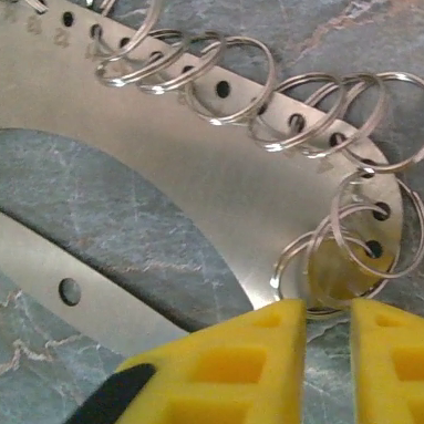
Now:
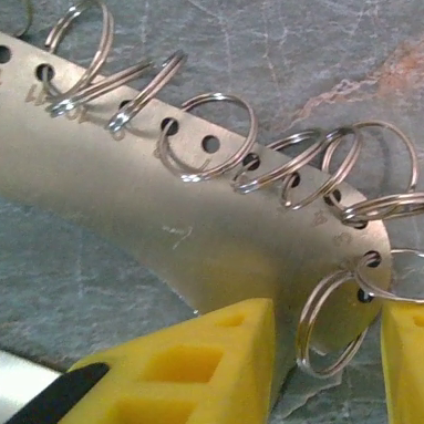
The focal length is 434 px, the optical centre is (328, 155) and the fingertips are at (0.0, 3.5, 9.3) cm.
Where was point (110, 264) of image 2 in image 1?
[155, 193]
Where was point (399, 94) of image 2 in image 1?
[414, 10]
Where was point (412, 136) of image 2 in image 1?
out of view
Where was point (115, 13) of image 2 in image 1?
out of view
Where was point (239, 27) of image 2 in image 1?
out of view
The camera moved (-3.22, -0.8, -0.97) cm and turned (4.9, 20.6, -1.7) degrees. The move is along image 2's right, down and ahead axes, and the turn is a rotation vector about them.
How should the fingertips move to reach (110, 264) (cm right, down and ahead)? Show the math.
Match in image 1: (155, 193)
Lens distortion: small
With the camera's turn undone = (155, 193) rotated by (-4.9, -20.6, 1.7) degrees = (-74, 237)
Parallax in x = -74 - 110 = -184 px
Pixels from centre = -74 - 328 = -402 px
Depth = (focal length * move right - pixels from centre * move ahead) / parallax = (434 * (-3.22) - (-402) * (-0.97)) / (-184) = (-1397.48 - 389.94) / (-184) = -1787.42 / (-184) = 9.7 cm
Right of the camera = (x - centre x) * depth / focal length = (110 - 328) * 9.7 / 434 = -4.9 cm
Down from the camera = (y - centre y) * depth / focal length = (264 - 155) * 9.7 / 434 = 2.4 cm
Offset = (right, down, depth) - fingertips = (-4.9, 2.4, 9.7) - (0.0, 3.5, 9.3) = (-4.9, -1.1, 0.4) cm
If I closed now, would that point be between the fingertips? maybe
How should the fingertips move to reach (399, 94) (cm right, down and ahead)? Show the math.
Match in image 1: (414, 10)
Lens distortion: small
With the camera's turn undone = (414, 10) rotated by (-4.9, -20.6, 1.7) degrees = (260, 52)
Parallax in x = 260 - 399 = -139 px
Pixels from centre = 260 - 328 = -68 px
Depth = (focal length * move right - pixels from centre * move ahead) / parallax = (434 * (-3.22) - (-68) * (-0.97)) / (-139) = (-1397.48 - 65.96) / (-139) = -1463.44 / (-139) = 10.5 cm
Right of the camera = (x - centre x) * depth / focal length = (399 - 328) * 10.5 / 434 = 1.7 cm
Down from the camera = (y - centre y) * depth / focal length = (94 - 155) * 10.5 / 434 = -1.5 cm
Offset = (right, down, depth) - fingertips = (1.7, -1.5, 10.5) - (0.0, 3.5, 9.3) = (1.7, -5.0, 1.2) cm
If I closed now, would that point be between the fingertips? no
